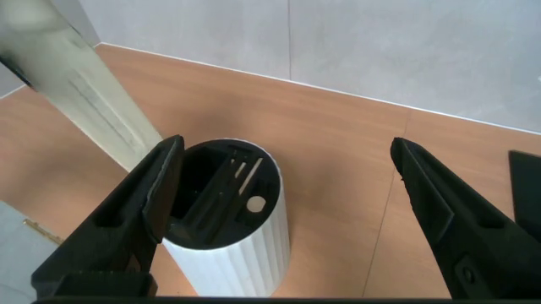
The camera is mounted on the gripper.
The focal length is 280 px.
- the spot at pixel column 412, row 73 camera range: 60.5 centimetres
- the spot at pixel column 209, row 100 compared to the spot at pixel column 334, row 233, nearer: the spot at pixel column 334, row 233
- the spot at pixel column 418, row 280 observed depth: 41.3 centimetres
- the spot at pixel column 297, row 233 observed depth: 48.0 centimetres
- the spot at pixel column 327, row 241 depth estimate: 46.8 centimetres
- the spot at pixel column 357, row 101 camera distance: 68.7 centimetres
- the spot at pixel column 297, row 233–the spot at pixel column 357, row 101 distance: 37.7 centimetres
